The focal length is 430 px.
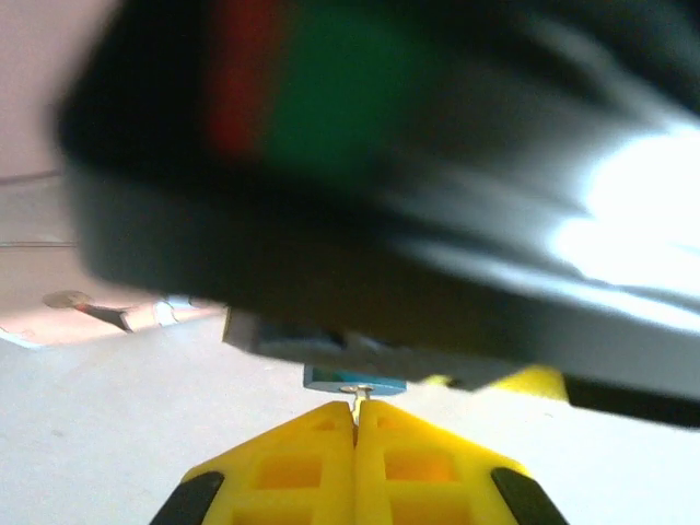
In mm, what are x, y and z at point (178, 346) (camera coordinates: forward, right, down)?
(158, -63, 31)

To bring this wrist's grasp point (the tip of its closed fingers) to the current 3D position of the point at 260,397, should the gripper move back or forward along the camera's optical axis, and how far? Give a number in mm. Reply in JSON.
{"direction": "forward", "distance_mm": 57}

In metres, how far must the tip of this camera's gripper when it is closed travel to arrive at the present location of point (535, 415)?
0.086

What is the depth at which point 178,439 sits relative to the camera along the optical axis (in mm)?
143

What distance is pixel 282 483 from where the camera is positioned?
0.063 meters

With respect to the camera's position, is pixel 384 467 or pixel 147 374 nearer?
pixel 384 467

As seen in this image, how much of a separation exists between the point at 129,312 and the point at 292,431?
10.1 cm

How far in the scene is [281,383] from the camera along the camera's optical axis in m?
0.152

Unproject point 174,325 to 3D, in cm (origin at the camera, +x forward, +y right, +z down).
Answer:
(16.1, -6.6, 2.4)

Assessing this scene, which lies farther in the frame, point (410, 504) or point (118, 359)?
point (118, 359)

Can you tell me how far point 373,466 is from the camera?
0.064 m

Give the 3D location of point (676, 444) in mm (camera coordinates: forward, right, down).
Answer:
(146, 112, 63)

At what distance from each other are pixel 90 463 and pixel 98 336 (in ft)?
0.143

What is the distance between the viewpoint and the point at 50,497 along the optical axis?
0.135 m

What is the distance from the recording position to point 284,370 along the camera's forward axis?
6.09 inches

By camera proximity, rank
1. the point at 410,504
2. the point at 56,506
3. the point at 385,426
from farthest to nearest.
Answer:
the point at 56,506 > the point at 385,426 > the point at 410,504

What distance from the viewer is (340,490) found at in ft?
0.190

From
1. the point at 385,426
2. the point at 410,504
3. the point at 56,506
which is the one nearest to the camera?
the point at 410,504

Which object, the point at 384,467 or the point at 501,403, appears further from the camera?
the point at 501,403

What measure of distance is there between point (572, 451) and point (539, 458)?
0.012 m

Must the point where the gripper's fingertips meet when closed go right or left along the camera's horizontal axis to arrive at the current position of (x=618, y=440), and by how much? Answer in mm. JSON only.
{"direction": "right", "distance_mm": 91}

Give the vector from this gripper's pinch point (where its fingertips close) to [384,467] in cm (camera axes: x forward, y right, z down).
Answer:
(-2.9, 0.4, -0.4)

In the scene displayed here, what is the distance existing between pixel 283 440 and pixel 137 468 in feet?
0.315

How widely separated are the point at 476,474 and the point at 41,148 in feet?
0.340

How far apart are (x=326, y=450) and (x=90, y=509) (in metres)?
0.111

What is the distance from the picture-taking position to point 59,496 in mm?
135

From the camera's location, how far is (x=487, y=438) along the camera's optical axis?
5.74 inches
